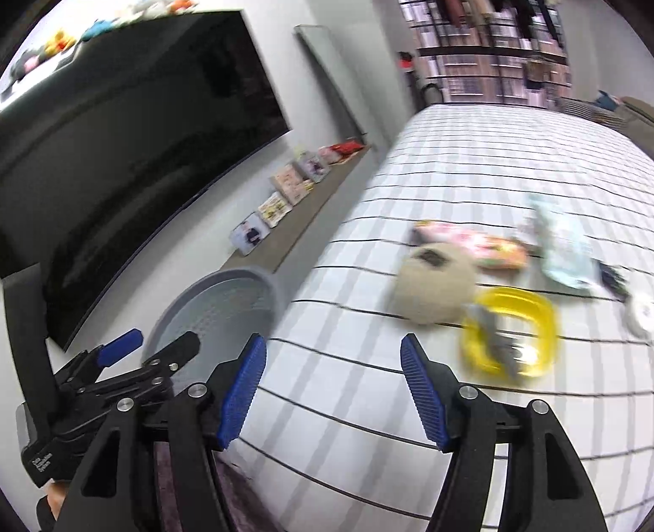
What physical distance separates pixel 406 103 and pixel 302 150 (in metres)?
1.18

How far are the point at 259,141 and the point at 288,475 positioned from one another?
1.25m

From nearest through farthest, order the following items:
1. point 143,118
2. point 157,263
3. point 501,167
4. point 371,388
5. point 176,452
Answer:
point 176,452 < point 371,388 < point 501,167 < point 143,118 < point 157,263

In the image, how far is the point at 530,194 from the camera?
0.867 ft

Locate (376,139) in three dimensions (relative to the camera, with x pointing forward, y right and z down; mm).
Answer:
(2012, 417, -1079)

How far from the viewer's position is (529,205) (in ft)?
0.82

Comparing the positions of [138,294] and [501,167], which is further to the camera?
[138,294]

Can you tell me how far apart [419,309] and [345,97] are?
1950mm

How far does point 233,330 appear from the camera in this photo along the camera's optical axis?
0.45 meters

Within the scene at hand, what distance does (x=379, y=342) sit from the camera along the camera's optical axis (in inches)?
7.57

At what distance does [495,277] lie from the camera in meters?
0.20

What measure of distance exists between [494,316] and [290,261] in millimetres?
906

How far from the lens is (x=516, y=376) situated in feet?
0.39

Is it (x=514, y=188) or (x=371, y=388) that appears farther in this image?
(x=514, y=188)

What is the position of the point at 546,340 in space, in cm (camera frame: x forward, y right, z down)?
(13.3, 16.0, 5.2)

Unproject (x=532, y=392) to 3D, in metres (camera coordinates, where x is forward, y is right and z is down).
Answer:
(0.117, 0.137, 0.082)

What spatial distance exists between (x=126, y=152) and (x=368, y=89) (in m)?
1.92

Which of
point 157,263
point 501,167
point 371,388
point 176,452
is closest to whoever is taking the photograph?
point 176,452

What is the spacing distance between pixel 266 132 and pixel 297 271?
705 mm

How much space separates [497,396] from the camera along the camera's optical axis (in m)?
0.13

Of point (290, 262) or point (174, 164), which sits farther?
point (290, 262)

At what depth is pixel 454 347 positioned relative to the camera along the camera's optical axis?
16.6 centimetres

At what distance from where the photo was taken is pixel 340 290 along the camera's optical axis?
0.25 m
